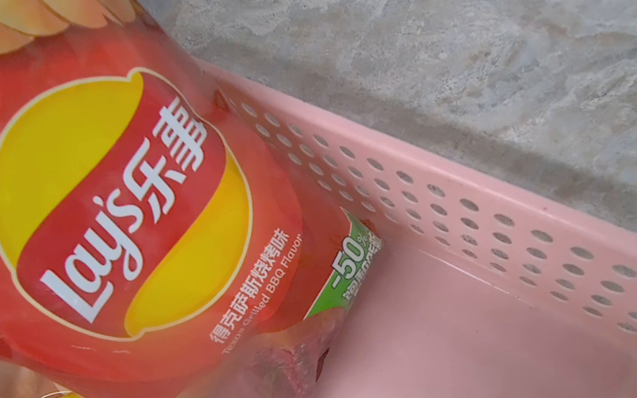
Input: Which is the closer of the two, the spot at pixel (390, 261) or the spot at pixel (201, 169)?
Output: spot at pixel (201, 169)
Input: From this vantage point, how far off is the spot at pixel (599, 200) in cm? Number only.
Output: 22.5
Input: Not the pixel distance, the real one: how far is the spot at pixel (201, 169) from the spot at pixel (475, 348) in cm? Number only.
Output: 15.0
Input: what is distance of the spot at pixel (475, 348) to the camera
[cm] Number only.
Output: 21.3
